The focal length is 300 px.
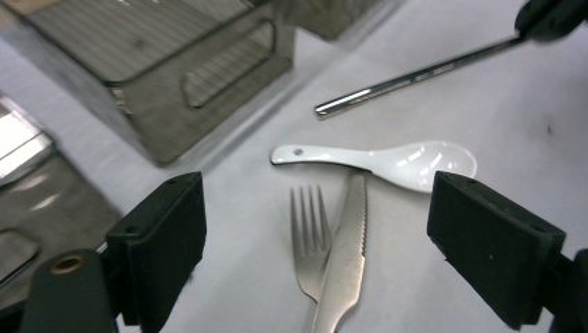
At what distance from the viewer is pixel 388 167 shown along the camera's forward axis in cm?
20.9

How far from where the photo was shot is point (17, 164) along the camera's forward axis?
0.115m

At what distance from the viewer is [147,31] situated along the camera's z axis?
0.943 feet

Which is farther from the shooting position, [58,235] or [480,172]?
[480,172]

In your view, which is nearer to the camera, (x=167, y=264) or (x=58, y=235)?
(x=167, y=264)

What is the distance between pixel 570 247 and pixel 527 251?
0.593 feet

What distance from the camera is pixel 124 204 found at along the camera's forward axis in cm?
19.2

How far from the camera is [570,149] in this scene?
9.25 inches

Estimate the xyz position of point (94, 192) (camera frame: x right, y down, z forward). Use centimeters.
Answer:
(-10.1, 1.3, 15.2)

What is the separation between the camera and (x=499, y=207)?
0.239 feet

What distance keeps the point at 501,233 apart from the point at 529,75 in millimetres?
293

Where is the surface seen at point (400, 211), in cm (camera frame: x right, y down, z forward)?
(7.0, 3.0, 19.9)

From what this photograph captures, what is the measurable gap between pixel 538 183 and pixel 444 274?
0.109m

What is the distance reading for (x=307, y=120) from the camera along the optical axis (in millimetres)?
238

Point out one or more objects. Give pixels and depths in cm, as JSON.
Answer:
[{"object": "steel fork", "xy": [309, 232], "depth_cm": 18.8}, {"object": "serrated knife", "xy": [350, 250], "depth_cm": 17.6}, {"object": "white ceramic spoon", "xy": [387, 161], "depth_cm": 21.3}]

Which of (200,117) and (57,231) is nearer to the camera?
(57,231)

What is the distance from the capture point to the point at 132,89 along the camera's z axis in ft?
0.493

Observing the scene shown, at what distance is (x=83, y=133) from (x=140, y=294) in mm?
203
